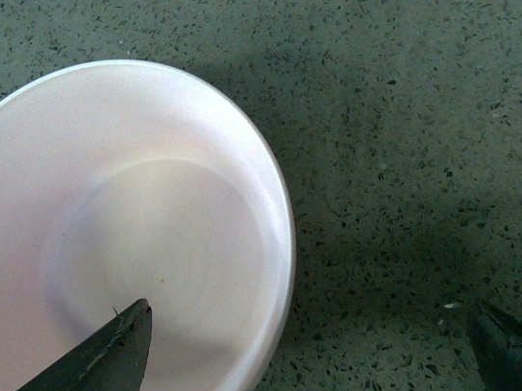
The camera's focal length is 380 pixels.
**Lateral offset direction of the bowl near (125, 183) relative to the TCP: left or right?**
Left.

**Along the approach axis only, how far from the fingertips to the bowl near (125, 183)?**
Approx. 2.6 inches.

